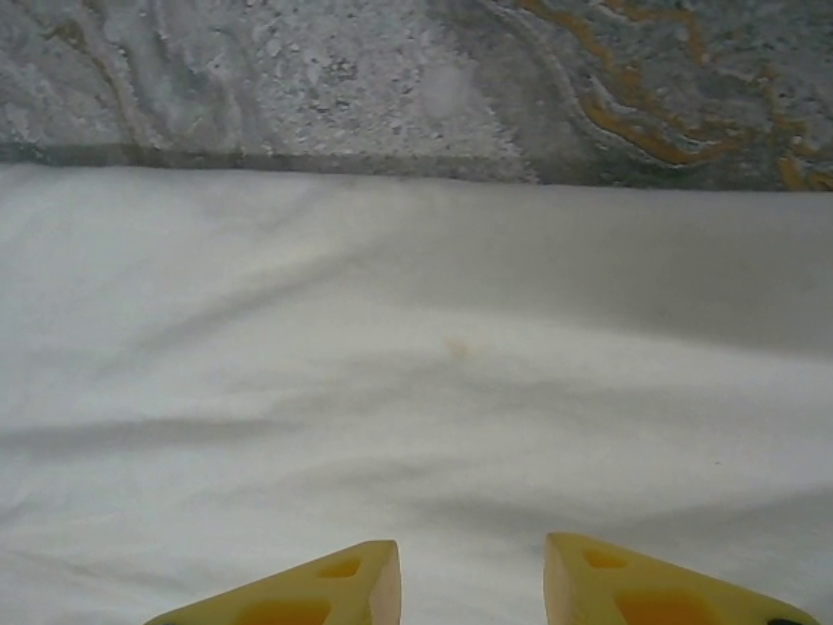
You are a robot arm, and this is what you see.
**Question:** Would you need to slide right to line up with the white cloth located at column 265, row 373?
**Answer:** No

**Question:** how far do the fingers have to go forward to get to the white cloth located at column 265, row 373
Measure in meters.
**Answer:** 0.082 m

